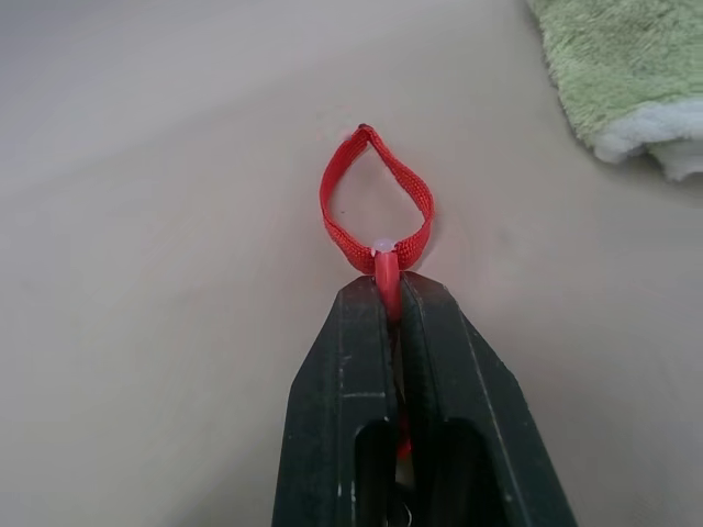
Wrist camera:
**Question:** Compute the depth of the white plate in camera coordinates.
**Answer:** white plate not visible

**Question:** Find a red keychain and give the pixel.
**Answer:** 376,212

